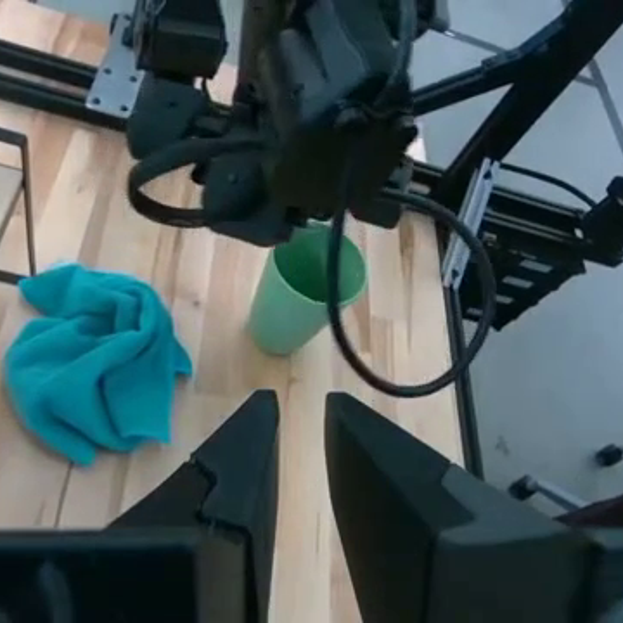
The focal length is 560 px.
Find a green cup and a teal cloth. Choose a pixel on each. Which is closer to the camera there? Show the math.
Green cup: at (288, 319), depth ≈ 48.1 cm
Teal cloth: at (96, 357), depth ≈ 43.2 cm
Comparison: 43.2 < 48.1
Answer: teal cloth
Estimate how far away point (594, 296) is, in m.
2.08
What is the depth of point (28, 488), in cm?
43.0
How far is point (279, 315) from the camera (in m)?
0.48
